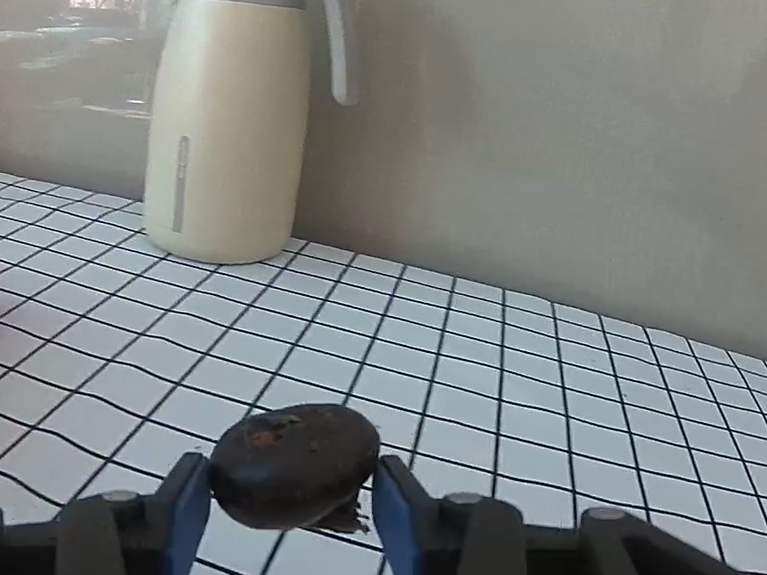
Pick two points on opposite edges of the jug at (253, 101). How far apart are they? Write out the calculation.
True size ~ 12.6 cm
Edges: (156, 78), (307, 115)
Size in the image = sqrt((307 - 156)**2 + (115 - 78)**2) = 155 px
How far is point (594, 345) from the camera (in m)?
0.50
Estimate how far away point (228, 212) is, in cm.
51.4
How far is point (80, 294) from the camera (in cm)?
45.8
